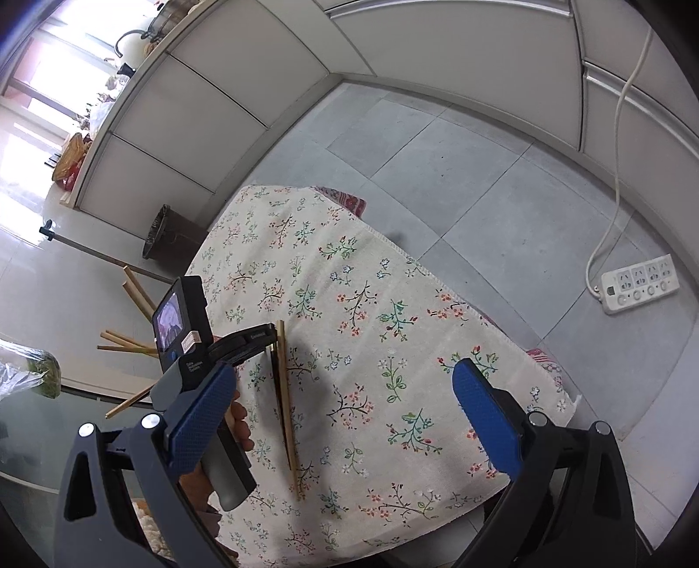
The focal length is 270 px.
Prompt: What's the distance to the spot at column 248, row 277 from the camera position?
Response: About 42.6 centimeters from the camera.

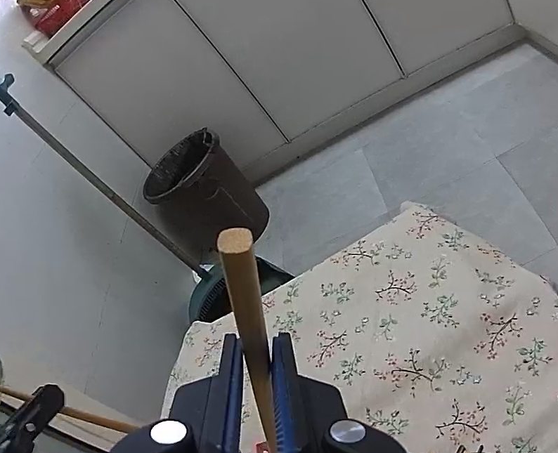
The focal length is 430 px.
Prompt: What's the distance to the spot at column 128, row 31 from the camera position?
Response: About 102.5 centimeters from the camera.

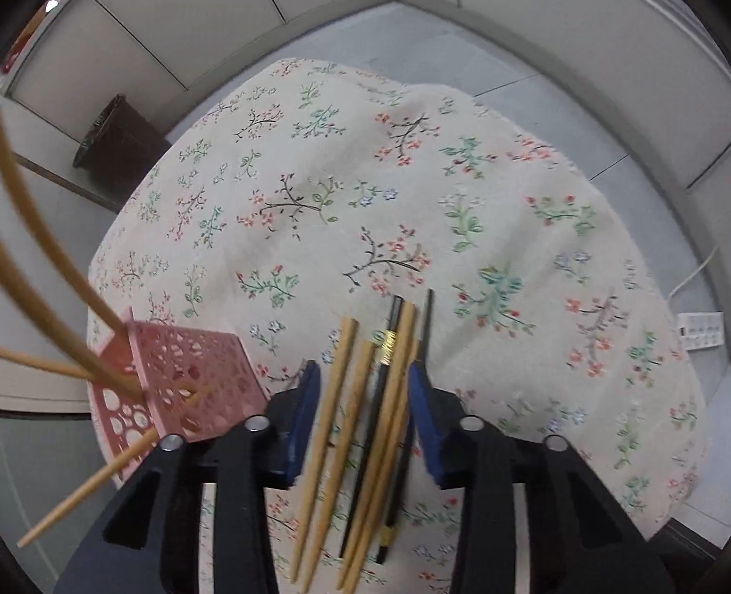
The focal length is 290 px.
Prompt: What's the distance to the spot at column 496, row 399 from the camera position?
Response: About 15.4 centimeters from the camera.

